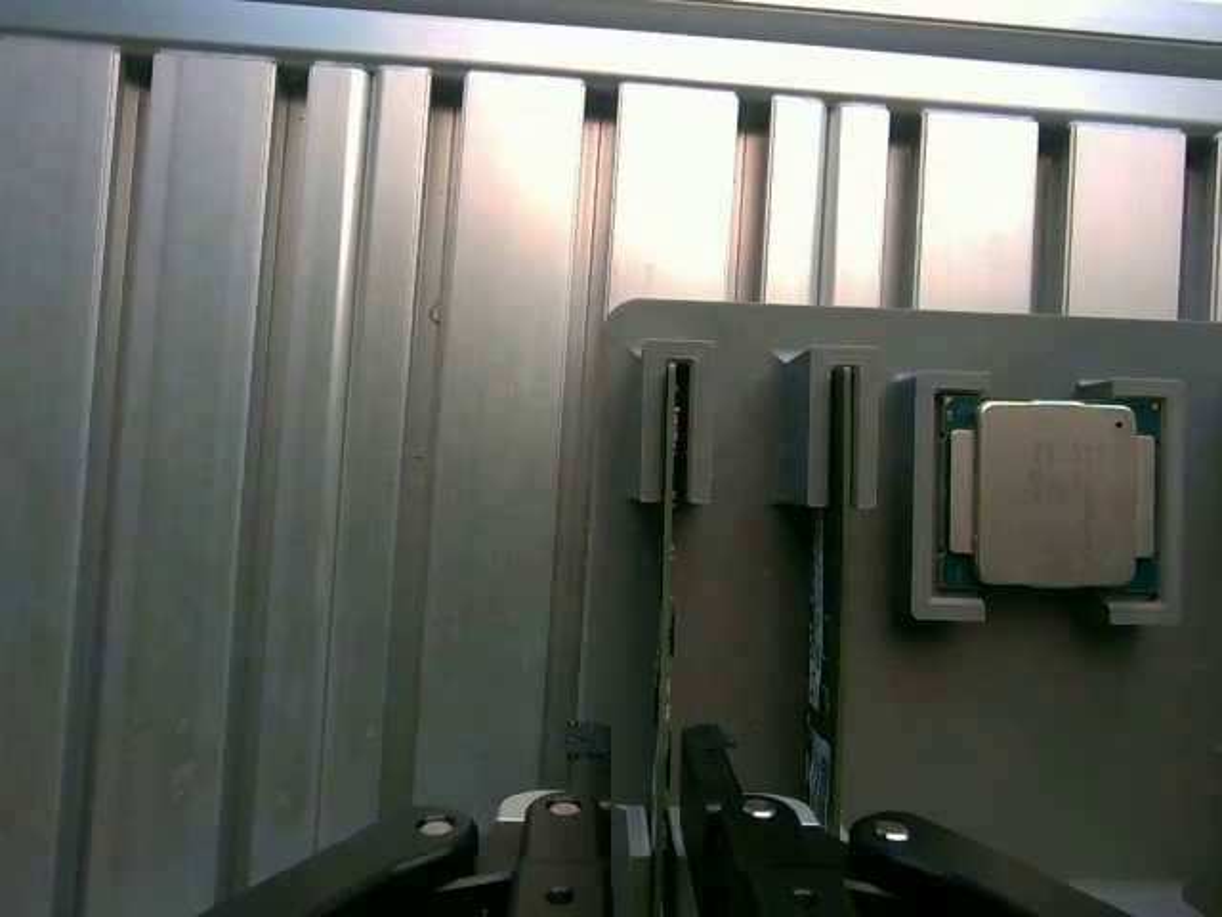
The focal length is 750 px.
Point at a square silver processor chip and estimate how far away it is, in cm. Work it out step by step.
Position in the image: (1054, 459)
Edges: (1056, 402), (1056, 587)
Size in the image = 587 − 402 = 185 px
Actual size ≈ 4.3 cm
Depth = focal length × actual size ÷ size in the image = 750 × 4.3 ÷ 185 = 17.4 cm
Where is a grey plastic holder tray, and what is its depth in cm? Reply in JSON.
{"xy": [1051, 730], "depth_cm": 18.5}
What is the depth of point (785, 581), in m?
0.18
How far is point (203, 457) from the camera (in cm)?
18.8
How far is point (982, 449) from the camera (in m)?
0.17
